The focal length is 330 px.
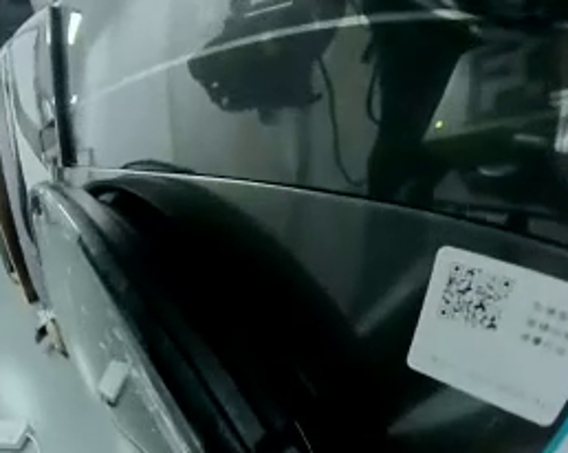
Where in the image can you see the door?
[181, 344]

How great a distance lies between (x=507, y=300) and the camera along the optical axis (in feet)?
0.212

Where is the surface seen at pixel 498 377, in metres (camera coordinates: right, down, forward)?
(0.052, 0.032, 0.066)

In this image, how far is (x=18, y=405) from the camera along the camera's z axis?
0.776 metres

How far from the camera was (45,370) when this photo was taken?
946 mm

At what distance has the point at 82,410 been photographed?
30.81 inches

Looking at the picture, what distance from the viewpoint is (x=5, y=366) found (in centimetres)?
96.2

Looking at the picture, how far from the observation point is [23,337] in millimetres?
1142

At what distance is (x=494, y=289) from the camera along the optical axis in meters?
0.067

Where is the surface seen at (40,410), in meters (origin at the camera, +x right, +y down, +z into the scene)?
(-0.765, 0.529, 0.768)

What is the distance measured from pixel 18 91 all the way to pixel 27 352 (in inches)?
38.57

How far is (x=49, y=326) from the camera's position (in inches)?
42.01

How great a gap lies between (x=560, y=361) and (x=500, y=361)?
0.044 ft
